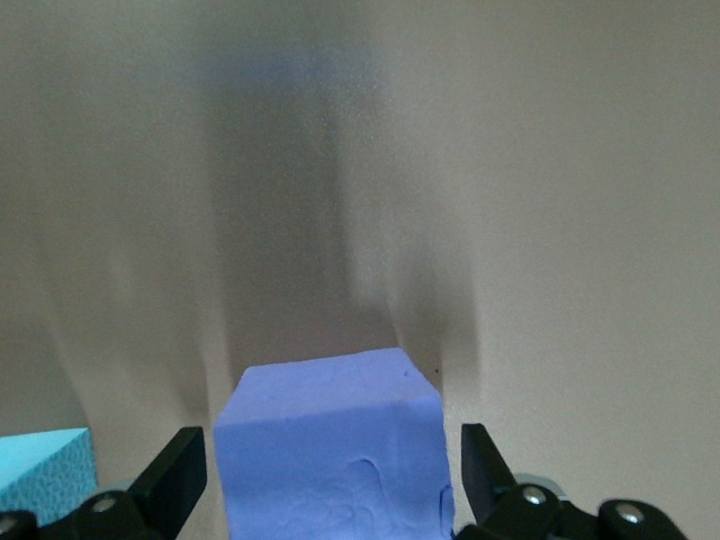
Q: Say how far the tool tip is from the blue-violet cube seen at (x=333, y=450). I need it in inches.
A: Around 2.1 inches to the blue-violet cube seen at (x=333, y=450).
